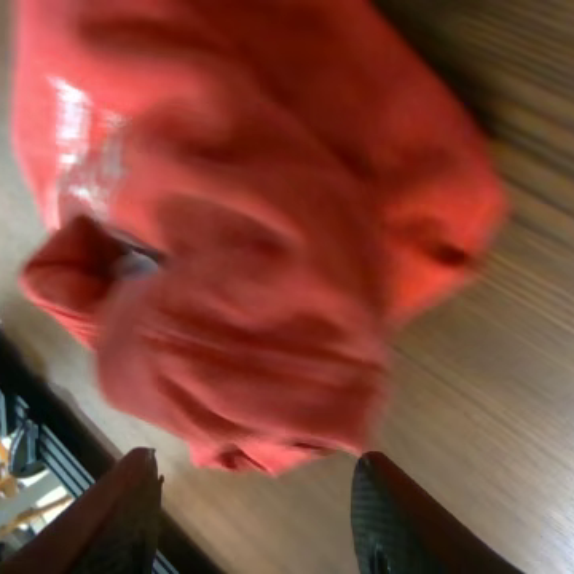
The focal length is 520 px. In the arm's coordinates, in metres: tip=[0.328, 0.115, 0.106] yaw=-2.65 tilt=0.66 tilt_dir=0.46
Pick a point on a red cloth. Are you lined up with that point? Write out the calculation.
Red cloth: pixel (244, 134)
Going straight down, the gripper lands at: (435, 307)
Gap right in the image ≈ -0.053 m
Gap up in the image ≈ 0.050 m
Image right, in the arm's axes = (cos(yaw), sin(yaw)) = (cos(-2.65), sin(-2.65)) = (-0.882, -0.472)
Image up, in the arm's axes = (-sin(yaw), cos(yaw)) = (0.472, -0.882)
Move = gap right · image right + gap up · image up = -0.053 · (-0.882, -0.472) + 0.050 · (0.472, -0.882) = (0.070, -0.019) m
New position = tip + move = (0.328, 0.115) + (0.070, -0.019) = (0.398, 0.096) m
Distance to move = √(0.070² + (-0.019)²) = 0.073 m
Lined up (within 0.02 m)? 0.073 ≥ 0.02, so no
